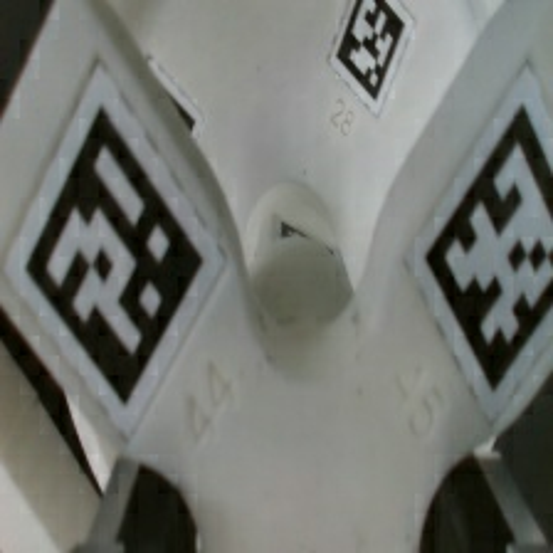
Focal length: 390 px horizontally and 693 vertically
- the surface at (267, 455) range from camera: 7 centimetres
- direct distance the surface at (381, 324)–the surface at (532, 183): 3 centimetres
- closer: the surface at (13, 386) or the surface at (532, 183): the surface at (532, 183)
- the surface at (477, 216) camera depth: 6 centimetres
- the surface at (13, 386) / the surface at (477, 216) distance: 19 centimetres
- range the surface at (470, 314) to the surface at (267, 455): 4 centimetres
